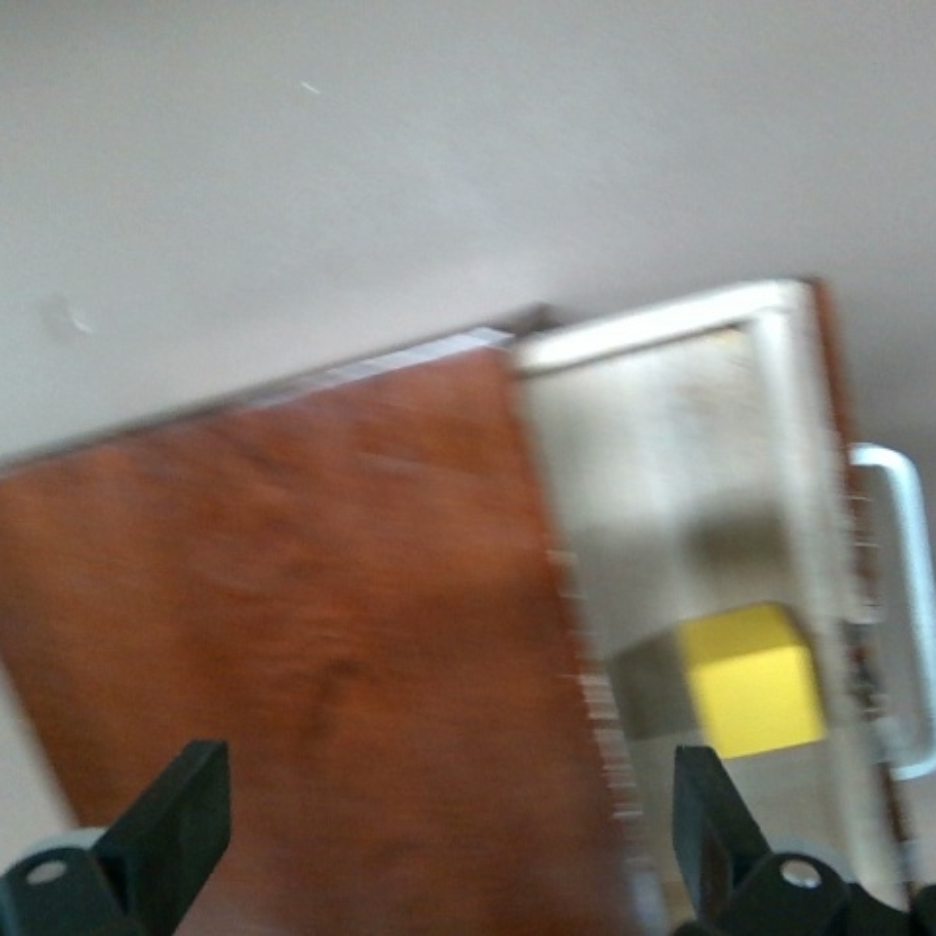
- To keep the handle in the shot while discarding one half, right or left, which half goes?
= left
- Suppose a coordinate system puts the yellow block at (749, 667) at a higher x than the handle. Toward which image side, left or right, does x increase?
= left
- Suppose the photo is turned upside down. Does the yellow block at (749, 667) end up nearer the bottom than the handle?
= no
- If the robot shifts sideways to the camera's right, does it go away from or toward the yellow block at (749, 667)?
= toward
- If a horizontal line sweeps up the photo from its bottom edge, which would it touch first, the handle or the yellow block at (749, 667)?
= the yellow block
